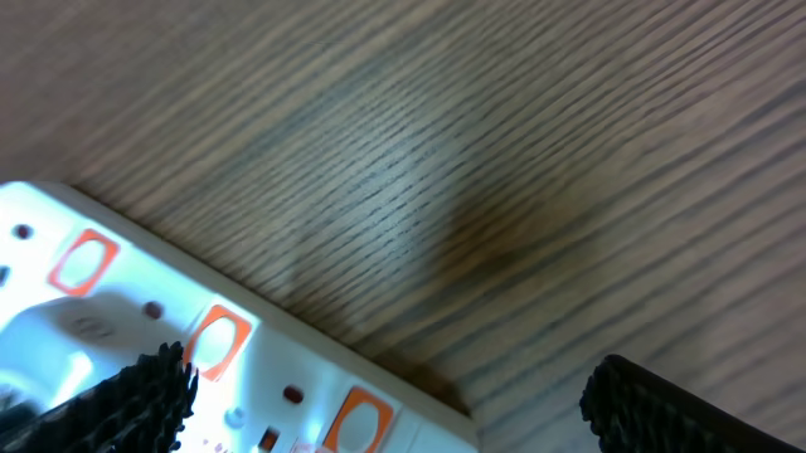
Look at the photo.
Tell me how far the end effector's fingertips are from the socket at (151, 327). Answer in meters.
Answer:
about 0.091 m
